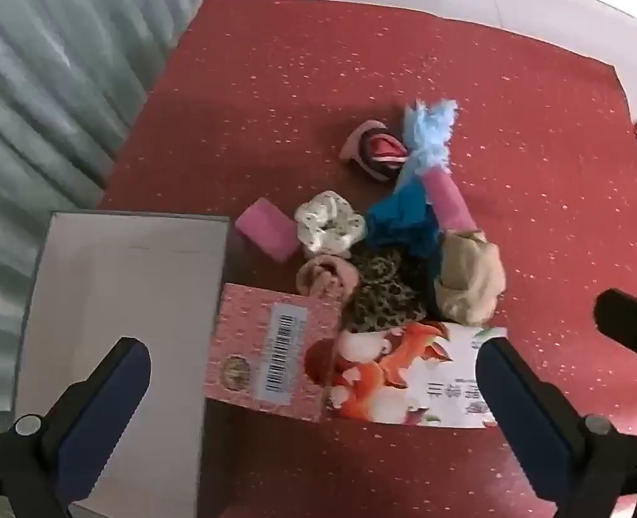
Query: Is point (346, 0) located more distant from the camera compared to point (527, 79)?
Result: Yes
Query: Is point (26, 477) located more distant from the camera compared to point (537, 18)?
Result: No
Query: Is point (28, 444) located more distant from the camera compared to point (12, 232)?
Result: No
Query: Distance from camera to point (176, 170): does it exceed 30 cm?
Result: Yes
